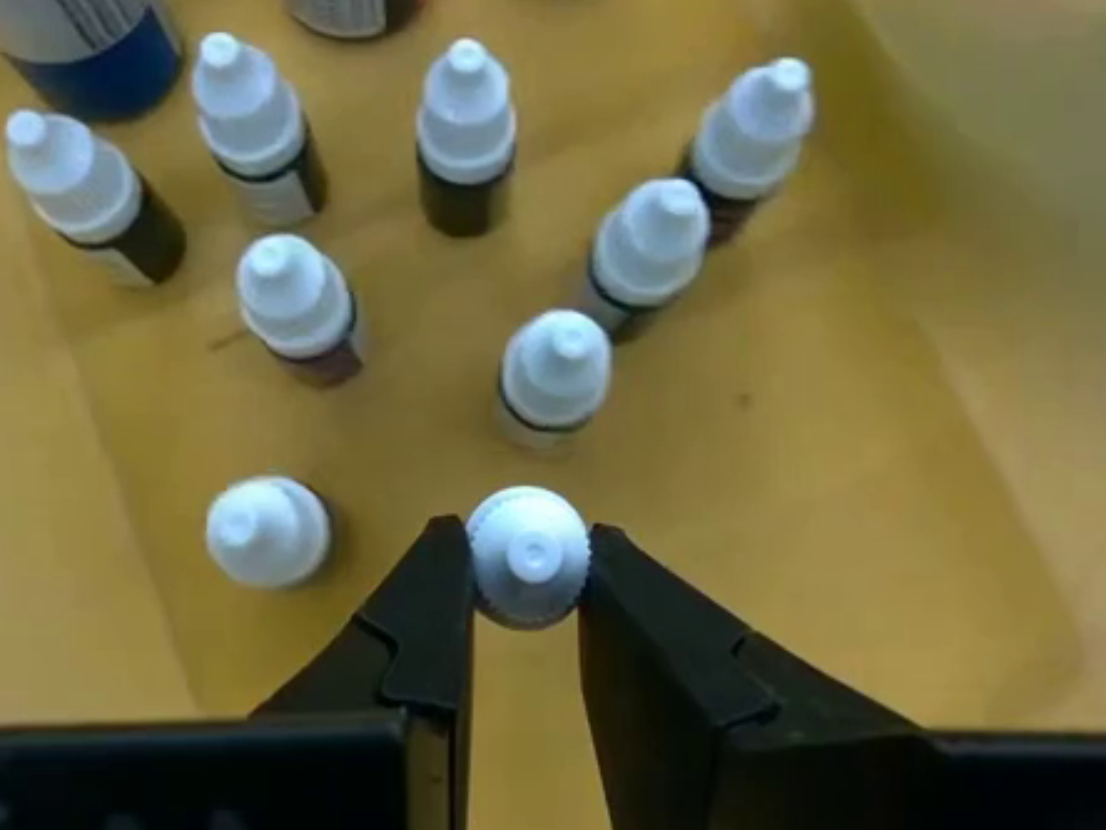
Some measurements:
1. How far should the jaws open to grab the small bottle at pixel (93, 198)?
about 17mm
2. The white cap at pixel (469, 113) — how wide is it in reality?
about 15mm
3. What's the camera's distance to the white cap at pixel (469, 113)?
about 131mm
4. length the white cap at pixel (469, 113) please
about 25mm
